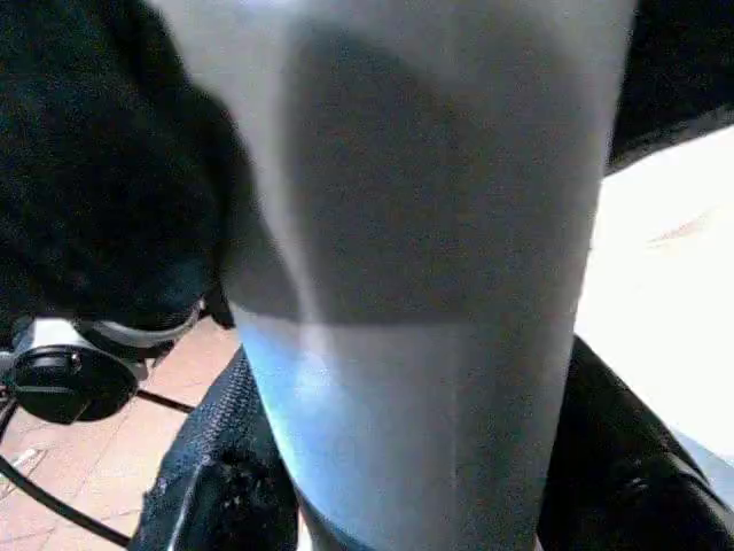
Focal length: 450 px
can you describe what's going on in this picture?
a big smooth grey object that narrows toward the bottom fills the middle of the view, with dark shadows across it and black gripper fingers on either side near the bottom. there are dark shapes in the upper corners, and a black cable runs over a pinkish tan floor at the lower left. the right side is very bright and washed out.

In this picture, how far from the camera is the spot at (424, 287)?
4.5 cm

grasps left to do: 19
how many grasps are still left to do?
there are 19 grasps left to do.

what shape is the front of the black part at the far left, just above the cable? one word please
round

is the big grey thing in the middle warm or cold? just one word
unknown

